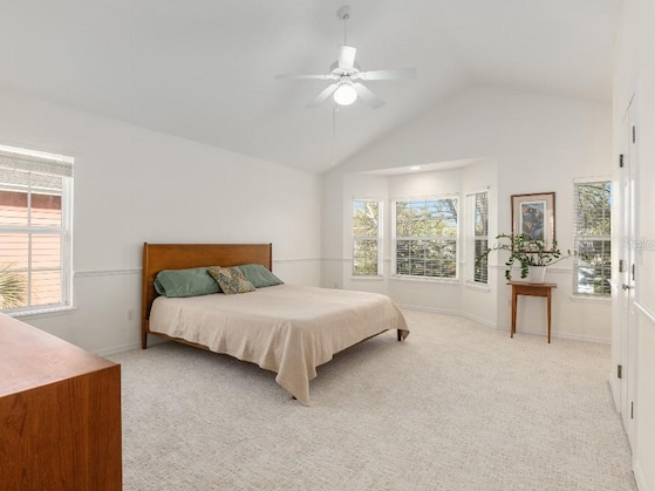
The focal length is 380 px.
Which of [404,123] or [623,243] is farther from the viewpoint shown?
[404,123]

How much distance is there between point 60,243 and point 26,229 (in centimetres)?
30

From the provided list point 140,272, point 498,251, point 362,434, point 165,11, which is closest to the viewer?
point 362,434

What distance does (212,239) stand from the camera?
4.85m

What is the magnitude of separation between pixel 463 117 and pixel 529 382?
372 centimetres

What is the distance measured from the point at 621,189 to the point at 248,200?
4.16m

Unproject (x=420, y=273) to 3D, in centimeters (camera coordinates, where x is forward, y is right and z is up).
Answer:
(659, 158, -48)

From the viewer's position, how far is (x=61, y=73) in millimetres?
3070

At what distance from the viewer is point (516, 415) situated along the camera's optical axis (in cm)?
263

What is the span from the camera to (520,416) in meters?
2.62

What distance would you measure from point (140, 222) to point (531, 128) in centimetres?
486

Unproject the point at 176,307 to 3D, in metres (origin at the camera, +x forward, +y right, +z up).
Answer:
(3.76, -1.52, -0.62)

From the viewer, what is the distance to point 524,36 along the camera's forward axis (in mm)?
3645

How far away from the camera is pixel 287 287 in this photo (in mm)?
4968

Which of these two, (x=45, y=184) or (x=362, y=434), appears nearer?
(x=362, y=434)

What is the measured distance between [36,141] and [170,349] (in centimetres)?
235

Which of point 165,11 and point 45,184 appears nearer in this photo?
point 165,11

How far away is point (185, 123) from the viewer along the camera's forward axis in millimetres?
4236

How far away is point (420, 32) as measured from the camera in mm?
3995

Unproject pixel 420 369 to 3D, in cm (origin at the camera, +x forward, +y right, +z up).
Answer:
(351, 84, -113)

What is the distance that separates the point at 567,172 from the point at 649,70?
10.8 ft

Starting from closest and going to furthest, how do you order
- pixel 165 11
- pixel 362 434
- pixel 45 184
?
1. pixel 362 434
2. pixel 165 11
3. pixel 45 184

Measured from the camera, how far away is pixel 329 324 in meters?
3.26
